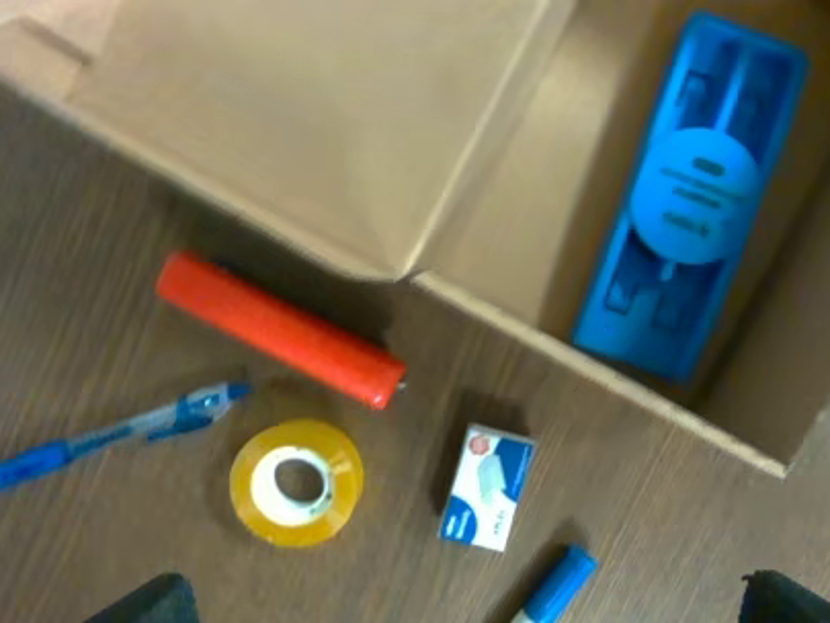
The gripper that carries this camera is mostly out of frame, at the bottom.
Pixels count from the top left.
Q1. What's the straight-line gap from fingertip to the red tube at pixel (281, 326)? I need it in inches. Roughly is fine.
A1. Around 8 in, I'd say.

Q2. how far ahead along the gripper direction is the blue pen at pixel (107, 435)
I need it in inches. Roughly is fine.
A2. Looks like 7 in.

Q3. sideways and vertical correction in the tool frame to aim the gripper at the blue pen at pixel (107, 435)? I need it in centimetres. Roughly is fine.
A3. Aligning the claw with the blue pen at pixel (107, 435) in the gripper's own frame takes 17 cm to the left and 9 cm down.

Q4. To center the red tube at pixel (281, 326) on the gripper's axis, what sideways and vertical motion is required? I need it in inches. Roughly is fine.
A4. It's 3 in to the left and 1 in down.

